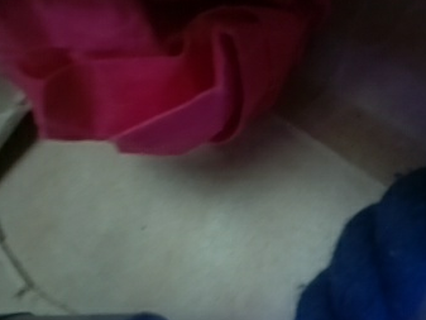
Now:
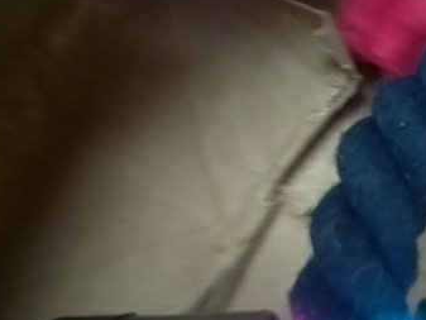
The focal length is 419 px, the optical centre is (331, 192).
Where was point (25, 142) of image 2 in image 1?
out of view
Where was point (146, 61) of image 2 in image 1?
out of view
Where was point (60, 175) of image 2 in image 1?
out of view
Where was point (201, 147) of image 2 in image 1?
out of view
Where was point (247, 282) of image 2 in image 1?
out of view
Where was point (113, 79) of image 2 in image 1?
out of view
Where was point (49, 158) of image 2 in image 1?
out of view
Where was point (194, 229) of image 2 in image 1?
out of view
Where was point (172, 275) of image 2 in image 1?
out of view
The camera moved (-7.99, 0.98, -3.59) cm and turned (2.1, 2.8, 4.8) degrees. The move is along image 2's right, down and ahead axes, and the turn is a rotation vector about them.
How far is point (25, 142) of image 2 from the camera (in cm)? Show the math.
Match in image 1: out of view, so can't triangulate
Depth ≈ 13.8 cm
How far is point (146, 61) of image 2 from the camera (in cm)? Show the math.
Match in image 1: out of view, so can't triangulate
Depth ≈ 13.6 cm
